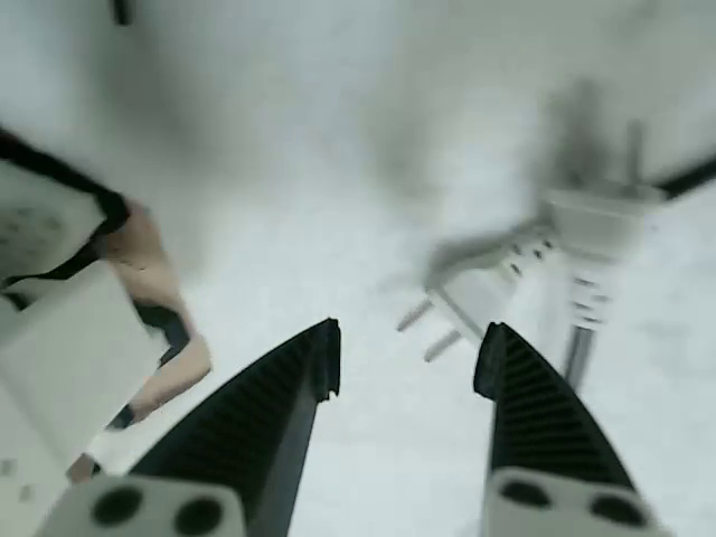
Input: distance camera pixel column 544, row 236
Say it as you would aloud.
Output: sixteen centimetres
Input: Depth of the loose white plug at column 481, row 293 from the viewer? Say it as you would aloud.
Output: sixteen centimetres
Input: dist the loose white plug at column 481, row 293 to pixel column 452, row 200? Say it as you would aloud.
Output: three centimetres
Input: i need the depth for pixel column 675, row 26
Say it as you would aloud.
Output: twelve centimetres
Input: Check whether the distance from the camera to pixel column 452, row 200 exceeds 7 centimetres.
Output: yes
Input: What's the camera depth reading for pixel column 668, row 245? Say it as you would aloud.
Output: fifteen centimetres
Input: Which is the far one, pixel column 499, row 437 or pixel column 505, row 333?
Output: pixel column 505, row 333
